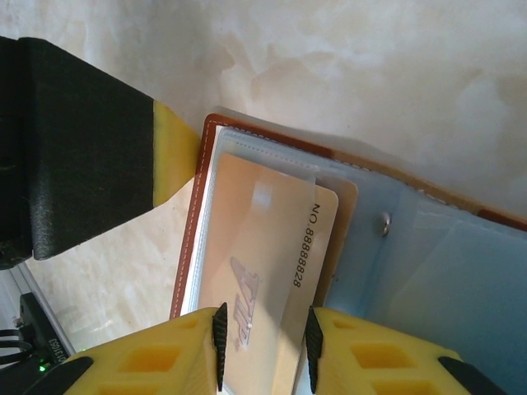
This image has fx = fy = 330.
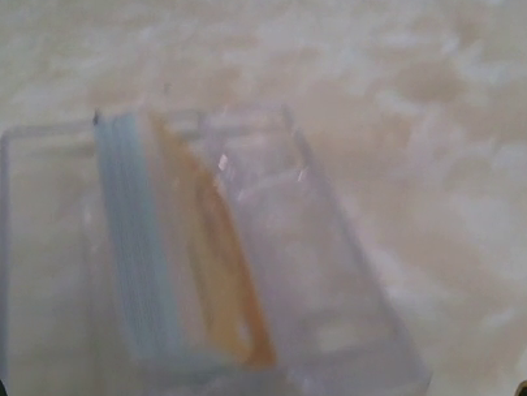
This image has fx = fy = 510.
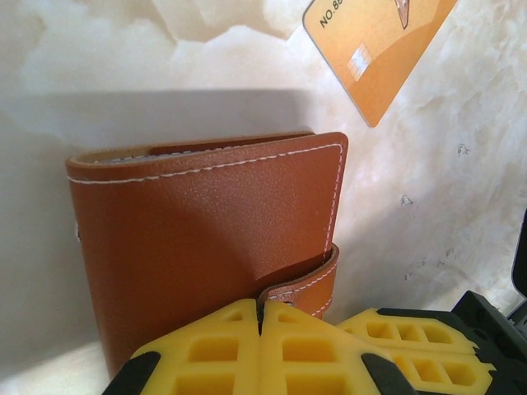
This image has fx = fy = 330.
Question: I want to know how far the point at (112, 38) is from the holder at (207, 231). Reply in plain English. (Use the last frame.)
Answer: distance from the point at (112, 38) to the holder at (207, 231) is roughly 4.7 centimeters

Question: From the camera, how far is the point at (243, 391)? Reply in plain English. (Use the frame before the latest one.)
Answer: The range from the camera to the point at (243, 391) is 17.4 centimeters.

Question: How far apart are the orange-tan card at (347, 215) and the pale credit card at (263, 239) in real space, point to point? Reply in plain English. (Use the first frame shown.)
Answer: The direct distance between the orange-tan card at (347, 215) and the pale credit card at (263, 239) works out to 3.0 centimeters.

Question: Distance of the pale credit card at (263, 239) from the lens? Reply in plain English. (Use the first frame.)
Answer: From the look of it, the pale credit card at (263, 239) is 10.9 centimeters from the camera.

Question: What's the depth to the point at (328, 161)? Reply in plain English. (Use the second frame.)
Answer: Relative to the camera, the point at (328, 161) sits at a depth of 24.1 centimeters.

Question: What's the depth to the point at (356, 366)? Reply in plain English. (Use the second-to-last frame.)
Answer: The camera's distance to the point at (356, 366) comes out to 17.7 centimeters.

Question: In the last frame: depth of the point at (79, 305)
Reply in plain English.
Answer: The camera is separated from the point at (79, 305) by 8.4 centimeters.

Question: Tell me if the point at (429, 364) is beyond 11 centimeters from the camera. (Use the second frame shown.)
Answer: Yes.

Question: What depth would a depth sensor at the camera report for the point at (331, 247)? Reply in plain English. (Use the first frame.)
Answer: The point at (331, 247) appears at a camera distance of 9.6 centimeters.

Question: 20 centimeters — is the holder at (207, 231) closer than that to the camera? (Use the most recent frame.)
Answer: Yes.

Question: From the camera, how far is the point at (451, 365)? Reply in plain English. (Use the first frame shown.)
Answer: From the look of it, the point at (451, 365) is 6.0 centimeters from the camera.

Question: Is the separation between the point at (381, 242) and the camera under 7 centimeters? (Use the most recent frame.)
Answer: No.

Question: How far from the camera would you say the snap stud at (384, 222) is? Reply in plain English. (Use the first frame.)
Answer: From where the picture was taken, the snap stud at (384, 222) is about 9.0 centimeters away.

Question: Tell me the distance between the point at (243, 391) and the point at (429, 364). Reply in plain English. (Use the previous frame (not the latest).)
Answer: The vector from the point at (243, 391) to the point at (429, 364) has a length of 6.5 centimeters.

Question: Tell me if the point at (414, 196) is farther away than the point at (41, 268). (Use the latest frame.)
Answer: Yes.

